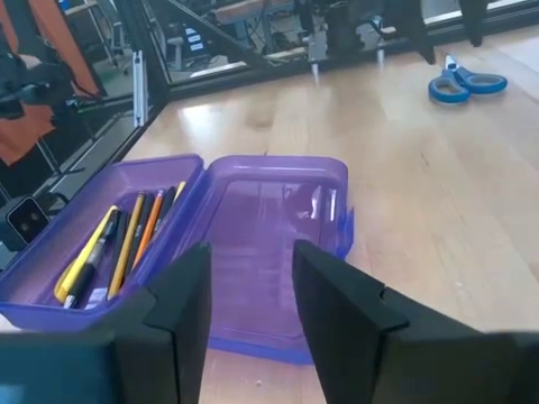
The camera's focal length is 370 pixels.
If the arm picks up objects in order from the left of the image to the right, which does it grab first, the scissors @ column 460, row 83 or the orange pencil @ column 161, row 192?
the orange pencil
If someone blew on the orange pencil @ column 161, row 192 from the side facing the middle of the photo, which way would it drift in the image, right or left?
left
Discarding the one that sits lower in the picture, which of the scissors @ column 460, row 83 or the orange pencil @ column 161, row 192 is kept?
the scissors
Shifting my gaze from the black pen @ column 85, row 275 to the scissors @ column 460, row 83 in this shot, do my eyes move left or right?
right
